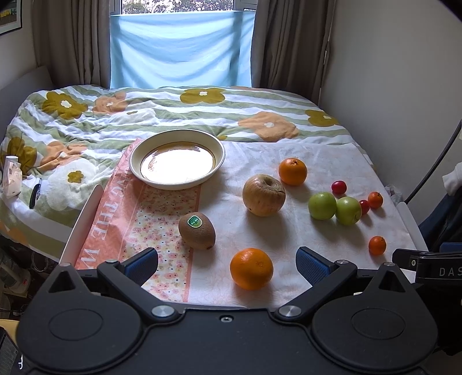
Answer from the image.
how wide the kiwi is?
a) 0.6 in b) 1.3 in c) 1.9 in d) 0.9 in
c
need distance the cream bowl at column 206, row 141 to the red fruit at column 339, row 186
a) 6.2 in b) 12.5 in c) 50.2 in d) 25.0 in
b
how far away is the red fruit at column 339, row 186 from the camera in this shot
a) 28.8 in b) 16.3 in
b
